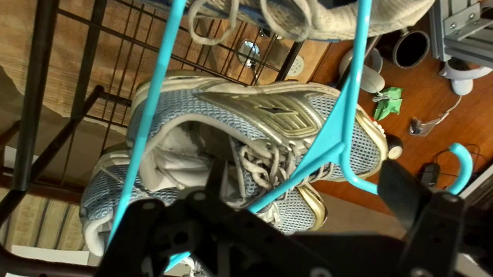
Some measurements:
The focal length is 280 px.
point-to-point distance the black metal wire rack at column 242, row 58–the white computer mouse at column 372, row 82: 26.1 centimeters.
